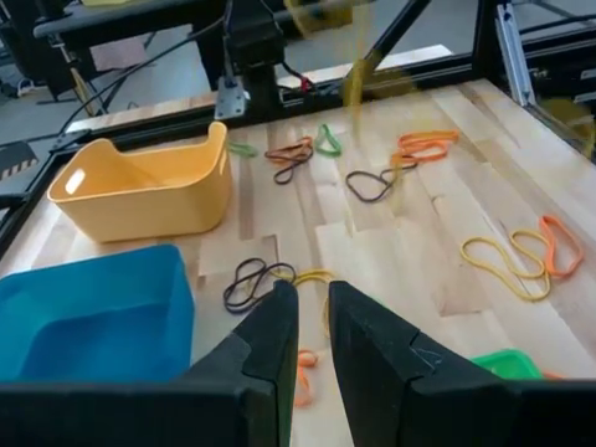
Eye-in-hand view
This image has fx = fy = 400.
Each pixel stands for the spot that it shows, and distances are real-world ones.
1. How far does point (68, 98) sit from point (376, 314)?
I'd say 412.8 cm.
2. Which is nearer in depth, point (376, 314) or point (68, 98)?
Point (376, 314), I think.
3. Say which is more distant from the camera: point (569, 178) or point (556, 61).
Point (556, 61) is more distant.
4. depth of point (147, 124)
It's about 69.9 cm away.
5. what is distance of point (299, 209) to the camera
Roughly 48.1 cm from the viewpoint.
6. From this vantage point, how far off is point (407, 93)?
Estimated at 66.1 cm.
